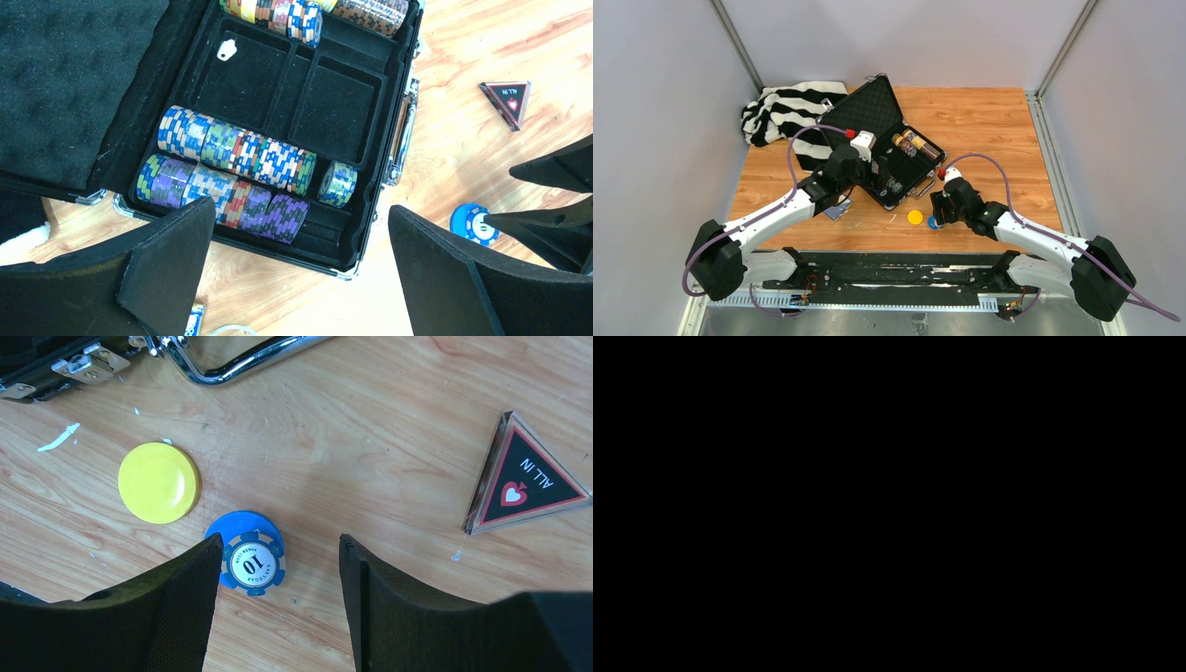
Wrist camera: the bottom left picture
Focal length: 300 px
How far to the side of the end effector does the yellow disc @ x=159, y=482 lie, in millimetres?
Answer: From here, 76 millimetres left.
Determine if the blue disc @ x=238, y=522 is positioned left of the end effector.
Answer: Yes
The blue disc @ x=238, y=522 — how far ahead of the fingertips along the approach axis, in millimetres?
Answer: 27 millimetres more.
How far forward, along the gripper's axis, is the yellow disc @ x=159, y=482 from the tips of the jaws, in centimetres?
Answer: 4.5 centimetres more.
